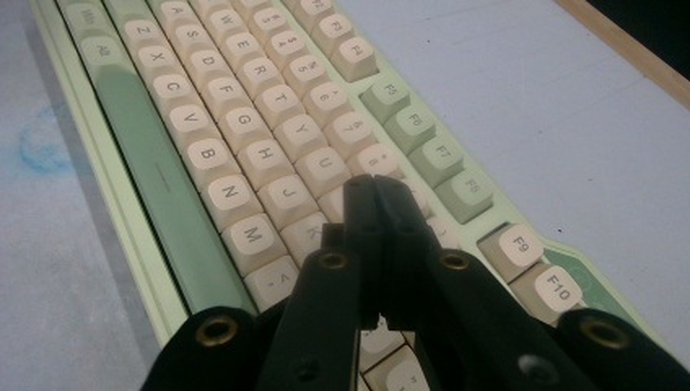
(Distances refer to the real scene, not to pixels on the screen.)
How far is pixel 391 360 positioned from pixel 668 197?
22.7cm

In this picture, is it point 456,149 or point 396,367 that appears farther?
point 456,149

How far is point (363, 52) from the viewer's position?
0.170m

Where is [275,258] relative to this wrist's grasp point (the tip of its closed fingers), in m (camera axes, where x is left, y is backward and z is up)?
(0.032, -0.008, -0.015)

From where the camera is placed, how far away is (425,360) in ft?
0.241

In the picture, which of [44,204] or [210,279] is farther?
[44,204]

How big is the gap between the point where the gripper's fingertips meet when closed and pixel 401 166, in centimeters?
4.1

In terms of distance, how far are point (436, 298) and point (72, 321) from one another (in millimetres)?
128

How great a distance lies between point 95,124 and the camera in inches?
5.52

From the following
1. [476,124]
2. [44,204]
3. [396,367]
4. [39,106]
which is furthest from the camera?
[476,124]

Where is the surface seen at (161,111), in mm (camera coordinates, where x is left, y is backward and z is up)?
(75, -144, 34)

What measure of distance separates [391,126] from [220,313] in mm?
116

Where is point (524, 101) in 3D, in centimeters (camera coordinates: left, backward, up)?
(-12.4, -24.2, 6.4)

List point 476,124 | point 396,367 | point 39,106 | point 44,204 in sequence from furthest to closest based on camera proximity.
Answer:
point 476,124 > point 39,106 > point 44,204 > point 396,367

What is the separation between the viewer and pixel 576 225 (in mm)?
195

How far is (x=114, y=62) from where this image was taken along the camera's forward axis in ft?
0.488

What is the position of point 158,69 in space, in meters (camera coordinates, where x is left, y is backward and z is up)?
(0.079, -0.150, 0.054)

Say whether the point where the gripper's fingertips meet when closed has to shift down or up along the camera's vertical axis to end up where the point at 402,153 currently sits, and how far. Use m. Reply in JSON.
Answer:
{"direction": "up", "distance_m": 0.025}

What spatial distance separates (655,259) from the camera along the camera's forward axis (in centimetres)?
19.4

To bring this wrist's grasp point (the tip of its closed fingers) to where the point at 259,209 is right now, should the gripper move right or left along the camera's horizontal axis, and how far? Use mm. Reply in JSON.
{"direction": "left", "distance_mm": 40}

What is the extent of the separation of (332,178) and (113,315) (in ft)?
0.308

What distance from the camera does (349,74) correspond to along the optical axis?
6.70 inches

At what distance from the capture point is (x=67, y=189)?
0.146m

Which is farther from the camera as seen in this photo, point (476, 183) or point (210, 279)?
point (476, 183)

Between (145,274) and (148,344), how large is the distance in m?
0.028

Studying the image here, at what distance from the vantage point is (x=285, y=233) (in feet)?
0.417

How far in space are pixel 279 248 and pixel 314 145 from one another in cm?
4.6
